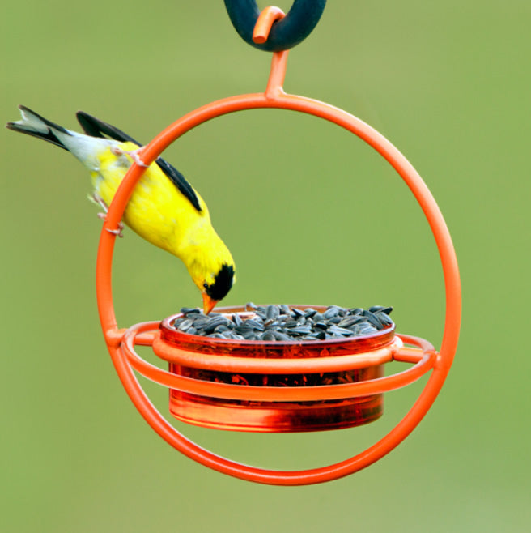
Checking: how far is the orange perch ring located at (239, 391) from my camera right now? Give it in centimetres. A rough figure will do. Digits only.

40

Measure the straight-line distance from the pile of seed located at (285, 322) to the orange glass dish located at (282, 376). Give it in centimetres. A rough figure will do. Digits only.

6

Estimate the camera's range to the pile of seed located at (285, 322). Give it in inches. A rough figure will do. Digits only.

18

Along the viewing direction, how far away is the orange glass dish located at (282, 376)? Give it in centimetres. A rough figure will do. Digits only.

41

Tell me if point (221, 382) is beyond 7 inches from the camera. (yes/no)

yes

